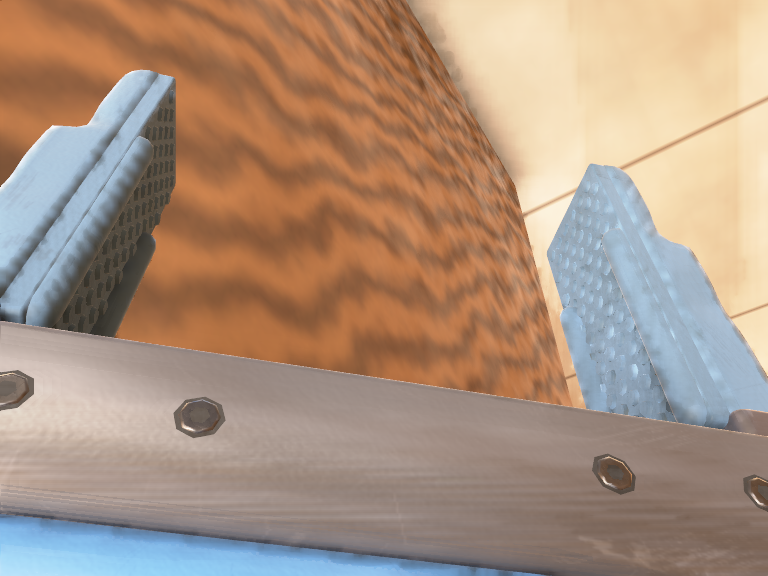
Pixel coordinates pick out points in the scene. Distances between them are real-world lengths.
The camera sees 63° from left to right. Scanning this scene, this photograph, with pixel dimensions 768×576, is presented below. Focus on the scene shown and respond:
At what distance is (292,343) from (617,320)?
13.1cm

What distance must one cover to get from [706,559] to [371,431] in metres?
0.035

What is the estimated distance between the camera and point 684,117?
2.867ft

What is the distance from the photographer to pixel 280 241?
250mm

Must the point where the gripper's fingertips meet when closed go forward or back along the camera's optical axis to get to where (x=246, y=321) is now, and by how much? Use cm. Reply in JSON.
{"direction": "forward", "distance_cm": 5.7}

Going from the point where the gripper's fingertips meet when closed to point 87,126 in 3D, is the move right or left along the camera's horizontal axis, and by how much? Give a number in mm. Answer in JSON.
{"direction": "left", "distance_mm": 52}

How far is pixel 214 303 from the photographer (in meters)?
0.197

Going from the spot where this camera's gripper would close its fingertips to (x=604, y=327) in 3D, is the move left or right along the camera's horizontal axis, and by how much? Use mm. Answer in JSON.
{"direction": "right", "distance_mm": 46}

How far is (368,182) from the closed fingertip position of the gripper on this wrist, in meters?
0.221

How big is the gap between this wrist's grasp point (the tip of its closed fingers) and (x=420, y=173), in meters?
0.338

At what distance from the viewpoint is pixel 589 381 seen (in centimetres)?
12.6

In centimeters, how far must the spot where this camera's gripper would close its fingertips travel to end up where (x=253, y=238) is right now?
9.5

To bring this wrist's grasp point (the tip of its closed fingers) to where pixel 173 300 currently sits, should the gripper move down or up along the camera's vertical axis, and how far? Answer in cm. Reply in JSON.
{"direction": "down", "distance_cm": 3.1}

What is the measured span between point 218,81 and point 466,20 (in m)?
0.614

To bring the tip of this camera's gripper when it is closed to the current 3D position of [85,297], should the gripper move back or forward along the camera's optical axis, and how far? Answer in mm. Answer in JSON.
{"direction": "back", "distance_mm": 49}

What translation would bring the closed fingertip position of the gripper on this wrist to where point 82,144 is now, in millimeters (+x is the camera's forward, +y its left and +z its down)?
(-44, 50, 3)

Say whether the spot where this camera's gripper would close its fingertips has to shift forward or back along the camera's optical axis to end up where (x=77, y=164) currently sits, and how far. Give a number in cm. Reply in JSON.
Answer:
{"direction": "back", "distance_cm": 4.8}

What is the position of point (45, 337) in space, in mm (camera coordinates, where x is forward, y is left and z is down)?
(64, 34, 5)

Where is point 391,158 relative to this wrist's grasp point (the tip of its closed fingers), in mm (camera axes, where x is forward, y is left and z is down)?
(280, -6, -61)

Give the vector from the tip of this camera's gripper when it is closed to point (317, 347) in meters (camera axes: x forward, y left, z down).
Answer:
(0.090, 0.024, 0.050)
